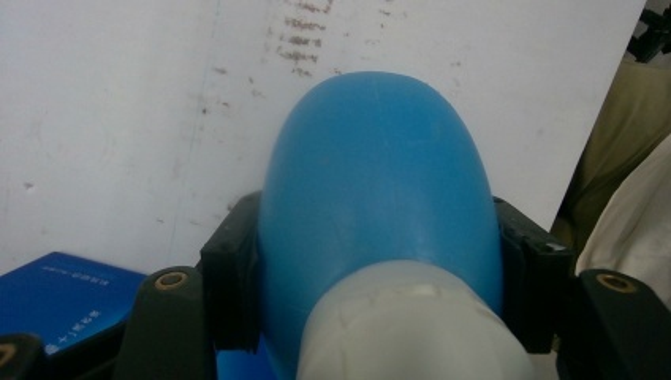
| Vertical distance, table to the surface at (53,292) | 5.0 cm |
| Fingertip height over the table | 15.8 cm |
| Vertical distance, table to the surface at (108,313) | 5.7 cm |
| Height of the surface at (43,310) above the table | 6.9 cm |
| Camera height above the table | 26.7 cm |
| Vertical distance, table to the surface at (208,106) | 0.0 cm |
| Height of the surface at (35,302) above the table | 6.4 cm |
